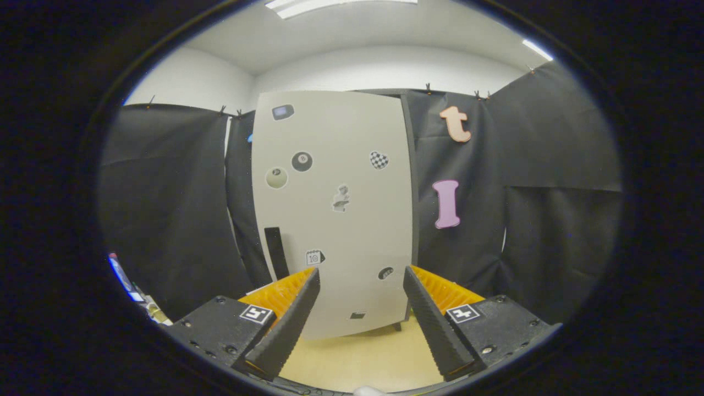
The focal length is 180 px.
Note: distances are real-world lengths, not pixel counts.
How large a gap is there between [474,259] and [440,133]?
0.920 meters

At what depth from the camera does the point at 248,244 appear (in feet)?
3.233

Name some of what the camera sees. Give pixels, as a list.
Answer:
- light wooden floor [357, 358]
- dark vertical handle [276, 252]
- tall pale shoe cabinet [333, 220]

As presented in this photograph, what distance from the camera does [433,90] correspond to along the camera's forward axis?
86.4cm

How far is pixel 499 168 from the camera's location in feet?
2.792

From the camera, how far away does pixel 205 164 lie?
0.809m

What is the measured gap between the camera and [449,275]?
0.973 meters

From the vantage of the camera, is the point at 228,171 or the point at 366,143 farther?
the point at 228,171

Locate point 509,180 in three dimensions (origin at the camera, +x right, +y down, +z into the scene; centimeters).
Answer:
(92.9, -17.3, 80.4)

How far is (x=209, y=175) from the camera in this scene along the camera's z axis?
838mm

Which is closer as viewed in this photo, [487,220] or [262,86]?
[487,220]

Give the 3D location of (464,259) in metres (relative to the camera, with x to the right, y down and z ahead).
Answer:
(0.674, 0.390, 0.945)

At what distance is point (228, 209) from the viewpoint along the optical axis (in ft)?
3.228

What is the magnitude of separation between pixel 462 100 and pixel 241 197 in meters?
1.620

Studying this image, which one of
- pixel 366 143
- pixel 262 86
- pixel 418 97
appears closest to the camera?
pixel 366 143

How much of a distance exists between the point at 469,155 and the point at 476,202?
319 millimetres

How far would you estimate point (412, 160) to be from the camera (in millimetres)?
400

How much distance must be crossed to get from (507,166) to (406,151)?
3.014 feet
